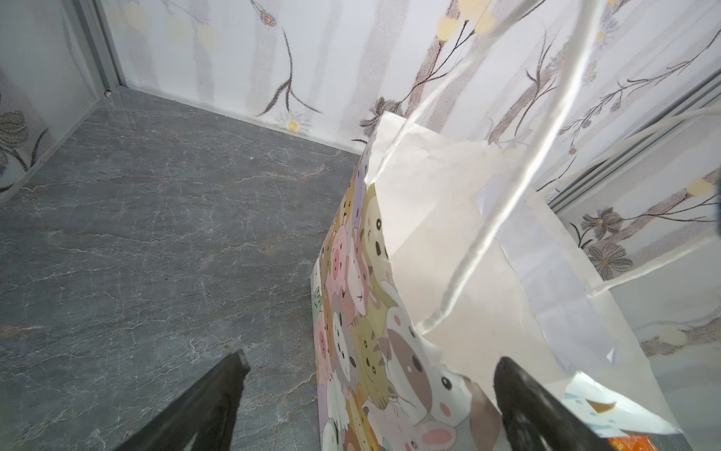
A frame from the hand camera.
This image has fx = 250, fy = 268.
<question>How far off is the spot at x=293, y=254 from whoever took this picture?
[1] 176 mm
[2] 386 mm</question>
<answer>[2]</answer>
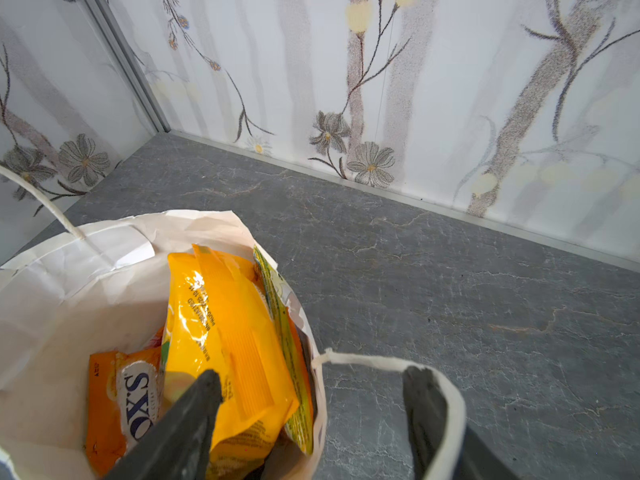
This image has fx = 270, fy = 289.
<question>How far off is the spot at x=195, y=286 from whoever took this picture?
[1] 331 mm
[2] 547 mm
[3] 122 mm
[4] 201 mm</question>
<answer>[4]</answer>
